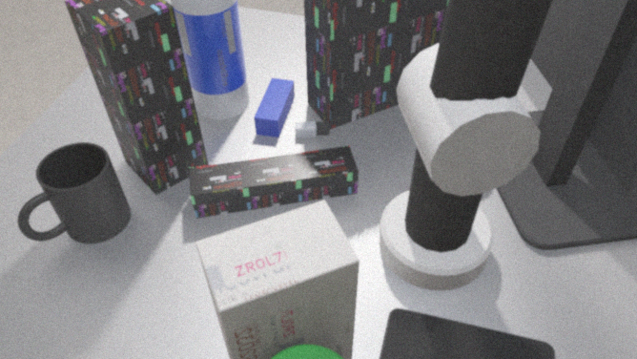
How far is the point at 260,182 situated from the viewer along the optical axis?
0.588m

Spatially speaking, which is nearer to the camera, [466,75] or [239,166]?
[466,75]

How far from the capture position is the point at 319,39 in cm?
63.7

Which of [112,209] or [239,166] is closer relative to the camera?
[112,209]

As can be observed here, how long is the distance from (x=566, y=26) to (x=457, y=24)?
0.968 feet

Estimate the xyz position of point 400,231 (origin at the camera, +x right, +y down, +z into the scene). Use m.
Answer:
(0.083, 0.053, 0.543)

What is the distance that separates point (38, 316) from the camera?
52.0 centimetres

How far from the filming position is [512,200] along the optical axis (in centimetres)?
60.3

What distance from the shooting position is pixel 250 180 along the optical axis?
0.591 metres

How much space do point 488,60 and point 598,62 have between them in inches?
7.86

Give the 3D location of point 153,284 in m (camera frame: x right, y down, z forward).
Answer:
(-0.166, 0.105, 0.544)

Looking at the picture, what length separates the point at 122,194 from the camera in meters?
0.583

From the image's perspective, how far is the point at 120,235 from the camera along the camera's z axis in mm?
588

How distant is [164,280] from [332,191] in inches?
8.06

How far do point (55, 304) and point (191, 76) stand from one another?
313 millimetres

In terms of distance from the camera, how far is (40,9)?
8.406 ft

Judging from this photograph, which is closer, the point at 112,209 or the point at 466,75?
the point at 466,75
